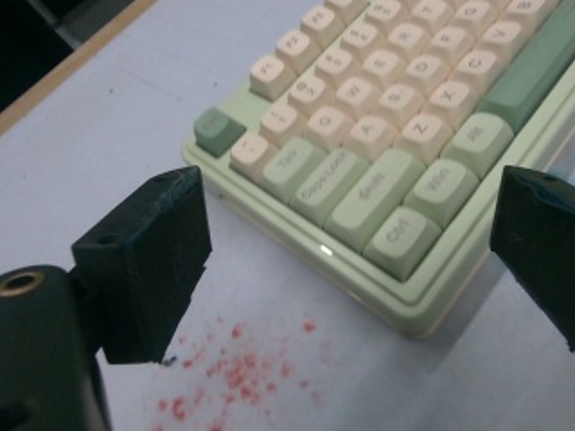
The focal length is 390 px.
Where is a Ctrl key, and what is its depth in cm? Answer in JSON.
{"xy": [401, 245], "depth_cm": 12.6}
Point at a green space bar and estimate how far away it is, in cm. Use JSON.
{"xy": [520, 90], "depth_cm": 14.3}
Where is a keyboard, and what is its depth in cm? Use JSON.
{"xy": [405, 94], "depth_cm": 15.8}
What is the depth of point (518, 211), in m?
0.091
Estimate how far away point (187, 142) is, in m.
0.189
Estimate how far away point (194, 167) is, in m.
0.102
